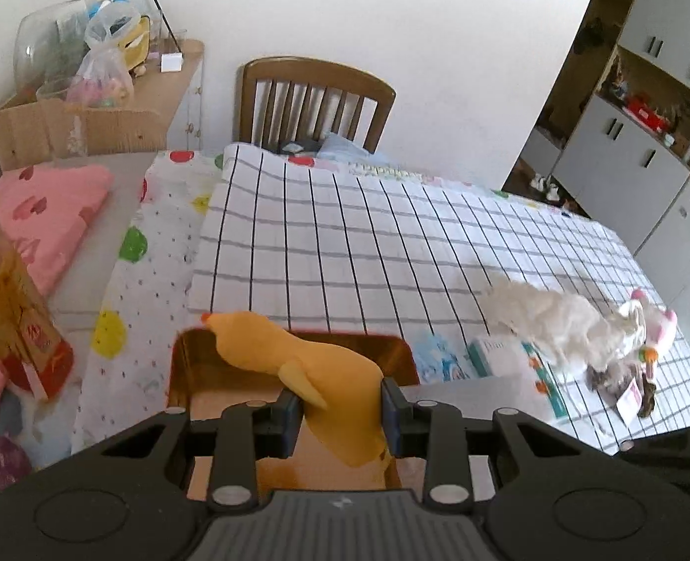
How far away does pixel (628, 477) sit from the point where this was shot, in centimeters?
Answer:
about 5.0 centimeters
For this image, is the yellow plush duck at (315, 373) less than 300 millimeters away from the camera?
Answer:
yes
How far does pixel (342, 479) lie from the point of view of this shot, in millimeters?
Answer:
about 265 millimeters
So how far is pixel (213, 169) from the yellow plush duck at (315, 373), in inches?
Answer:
about 17.8 inches
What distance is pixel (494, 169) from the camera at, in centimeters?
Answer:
about 148.3 centimeters
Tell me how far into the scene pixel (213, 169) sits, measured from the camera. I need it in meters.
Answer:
about 0.505 meters
